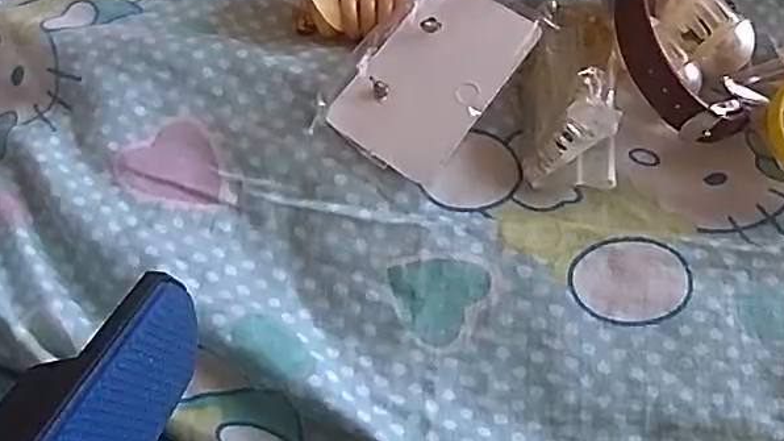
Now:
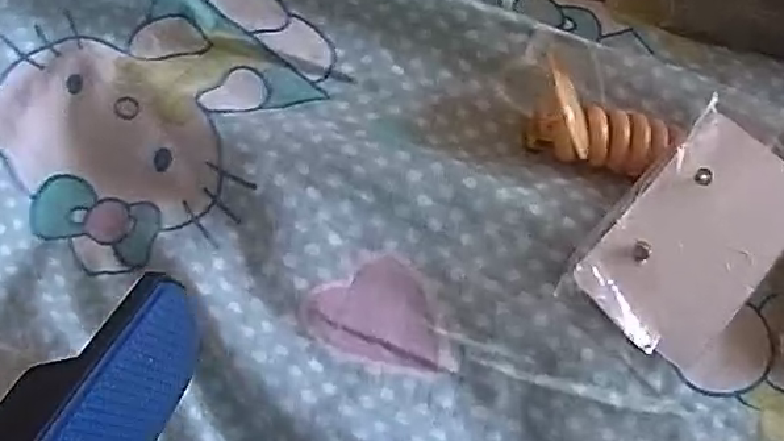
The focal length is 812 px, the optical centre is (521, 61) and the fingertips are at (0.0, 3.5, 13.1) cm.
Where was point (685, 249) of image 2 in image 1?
[418, 85]
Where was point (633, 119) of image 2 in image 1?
out of view
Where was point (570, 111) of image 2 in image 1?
out of view
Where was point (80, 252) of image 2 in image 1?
out of view
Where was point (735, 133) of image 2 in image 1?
out of view
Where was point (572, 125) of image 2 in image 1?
out of view
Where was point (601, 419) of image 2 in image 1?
[354, 231]
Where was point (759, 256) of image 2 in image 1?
[485, 85]
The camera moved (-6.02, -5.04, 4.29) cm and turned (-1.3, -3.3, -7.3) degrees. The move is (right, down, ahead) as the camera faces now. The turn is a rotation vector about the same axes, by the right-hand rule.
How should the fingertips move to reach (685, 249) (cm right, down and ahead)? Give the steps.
Match in image 1: (418, 85)
Lens distortion: small
Without the rotation = (418, 85) rotated by (1.3, 3.3, 7.3) degrees = (464, 56)
Shift in x = 464 - 685 = -221 px
Pixels from centre = 464 - 521 = -57 px
Depth = (focal length * move right - pixels from centre * move ahead) / shift = (812 * (-6.02) - (-57) * 4.29) / (-221) = (-4888.24 - (-244.53)) / (-221) = -4643.71 / (-221) = 21.0 cm
Right of the camera ~ 4.4 cm
Down from the camera ~ 5.0 cm
From the fingertips = (right, down, depth) - fingertips = (4.4, 5.0, 21.0) - (0.0, 3.5, 13.1) = (4.4, 1.5, 7.9) cm
Would closing now pinch that exact spot? no
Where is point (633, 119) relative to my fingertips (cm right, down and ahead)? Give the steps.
Match in image 1: out of view, so can't triangulate
Depth ~ 23.0 cm
Right of the camera = (x - centre x) * depth / focal length = (633 - 521) * 23.0 / 812 = 3.2 cm
Down from the camera = (y - centre y) * depth / focal length = (119 - 61) * 23.0 / 812 = 1.6 cm
From the fingertips = (right, down, depth) - fingertips = (3.2, 1.6, 23.0) - (0.0, 3.5, 13.1) = (3.2, -1.9, 9.9) cm
Would closing now pinch that exact spot? no
